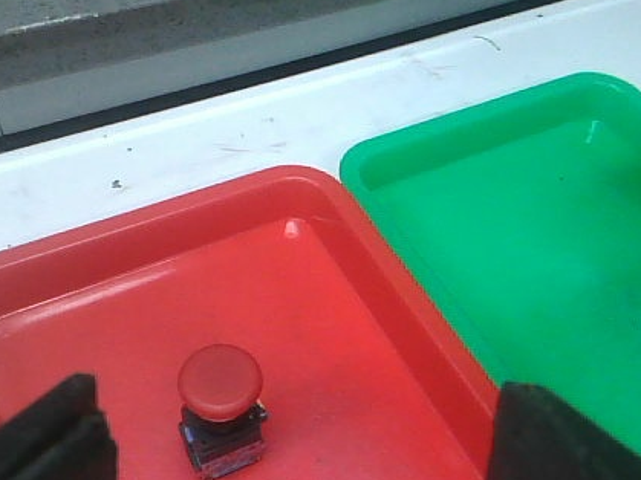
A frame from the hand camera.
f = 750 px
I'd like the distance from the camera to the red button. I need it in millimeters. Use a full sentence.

The depth of the red button is 336 millimeters.

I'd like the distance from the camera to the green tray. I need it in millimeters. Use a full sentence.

The depth of the green tray is 503 millimeters.

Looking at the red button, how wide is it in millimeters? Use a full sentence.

The red button is approximately 36 millimeters in width.

